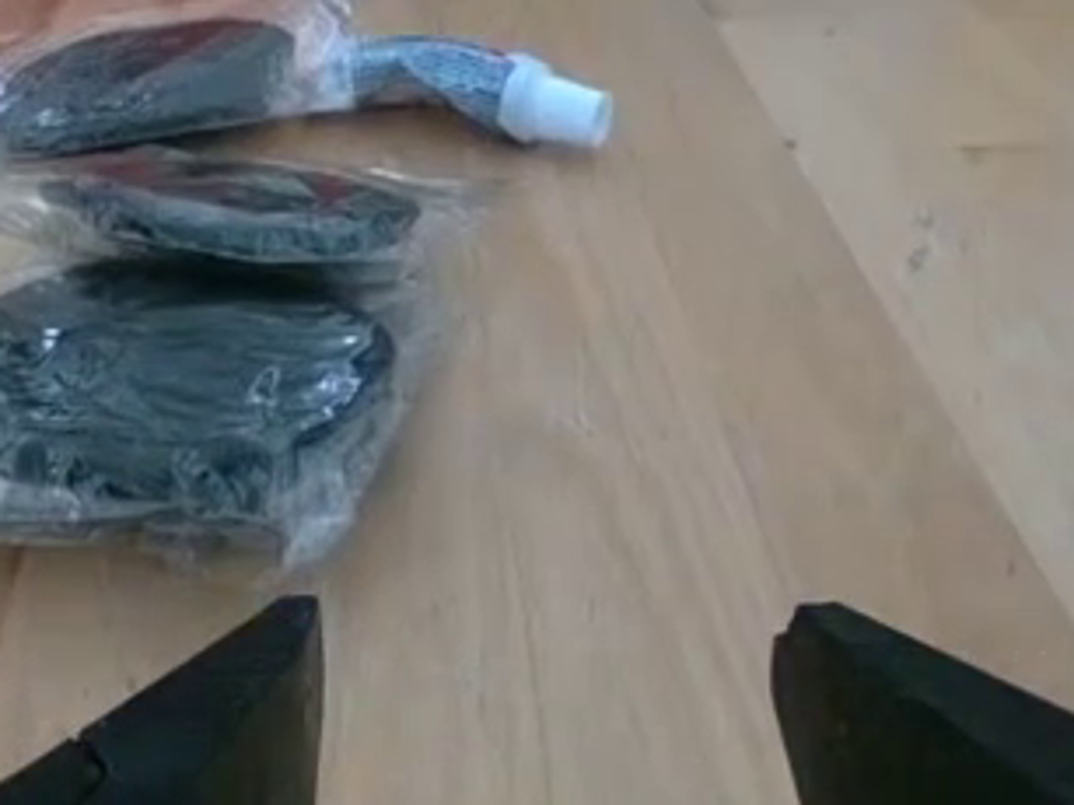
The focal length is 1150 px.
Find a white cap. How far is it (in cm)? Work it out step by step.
Pixel: (557, 110)
Endpoints: (502, 91), (609, 124)
Apparent size = √((609 − 502)² + (124 − 91)²) = 112 px
Real size ≈ 3.1 cm
Depth = focal length × real size / apparent size = 1150 × 3.1 / 112 = 31.8 cm
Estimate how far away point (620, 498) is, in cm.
22.6
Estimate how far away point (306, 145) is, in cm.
33.8
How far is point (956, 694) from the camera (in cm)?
8.3
